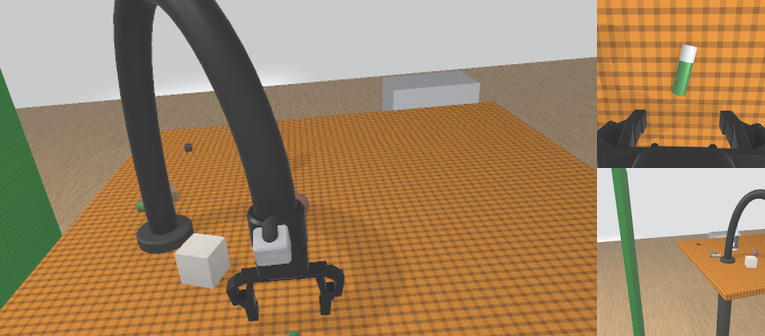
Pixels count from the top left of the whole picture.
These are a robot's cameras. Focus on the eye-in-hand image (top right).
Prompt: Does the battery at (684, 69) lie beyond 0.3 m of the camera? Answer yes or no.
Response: No

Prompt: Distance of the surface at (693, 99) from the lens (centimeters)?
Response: 17.2 cm

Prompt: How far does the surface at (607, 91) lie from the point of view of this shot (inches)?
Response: 6.7 in

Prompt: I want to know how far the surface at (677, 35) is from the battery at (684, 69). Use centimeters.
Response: 3.5 cm

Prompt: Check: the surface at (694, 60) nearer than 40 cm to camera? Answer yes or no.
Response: Yes

